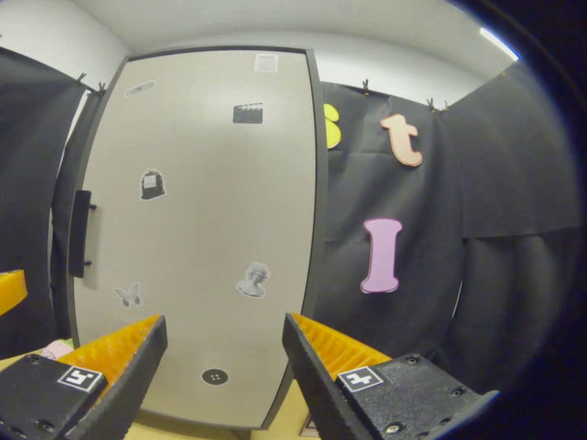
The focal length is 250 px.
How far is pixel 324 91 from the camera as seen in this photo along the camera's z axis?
87.8 centimetres

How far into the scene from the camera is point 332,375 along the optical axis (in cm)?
8.0

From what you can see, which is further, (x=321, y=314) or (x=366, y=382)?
(x=321, y=314)

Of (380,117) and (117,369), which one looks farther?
(380,117)

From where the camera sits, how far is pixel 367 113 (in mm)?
907

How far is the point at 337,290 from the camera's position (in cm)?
76.3

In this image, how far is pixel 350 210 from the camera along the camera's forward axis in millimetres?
819

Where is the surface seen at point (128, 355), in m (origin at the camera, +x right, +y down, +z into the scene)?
(-0.069, 0.072, 0.073)

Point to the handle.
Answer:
[81, 233]

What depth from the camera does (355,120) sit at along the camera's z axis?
885 millimetres

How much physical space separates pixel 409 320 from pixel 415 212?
0.448 metres

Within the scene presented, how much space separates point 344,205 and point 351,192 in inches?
2.32

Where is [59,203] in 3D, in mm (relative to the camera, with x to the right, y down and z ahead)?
(-807, -79, 543)

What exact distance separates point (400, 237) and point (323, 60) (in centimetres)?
97.6

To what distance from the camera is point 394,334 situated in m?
0.755

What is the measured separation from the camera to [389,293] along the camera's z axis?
0.777 metres

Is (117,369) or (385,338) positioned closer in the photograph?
(117,369)

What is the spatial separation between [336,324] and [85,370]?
80.6cm
